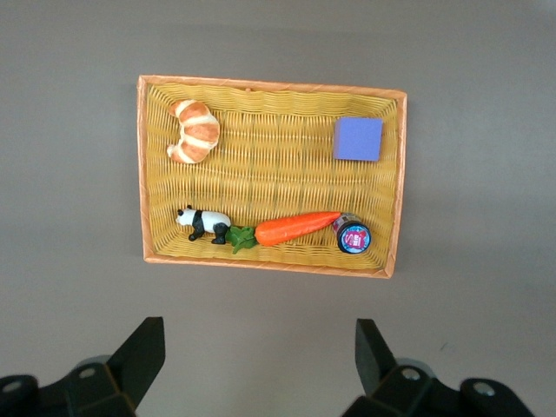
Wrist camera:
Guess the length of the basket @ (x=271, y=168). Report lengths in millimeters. It comes to about 396 mm.
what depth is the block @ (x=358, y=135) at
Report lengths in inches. Roughly 19.3 in.
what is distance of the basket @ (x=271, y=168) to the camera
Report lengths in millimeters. Looks like 562 mm.
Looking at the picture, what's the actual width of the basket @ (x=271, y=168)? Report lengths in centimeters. I'd put it at 27.6 cm.
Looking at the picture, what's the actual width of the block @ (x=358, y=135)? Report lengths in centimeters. 6.7 cm, roughly.
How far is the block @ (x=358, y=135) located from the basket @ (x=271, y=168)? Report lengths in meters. Approximately 0.152 m.
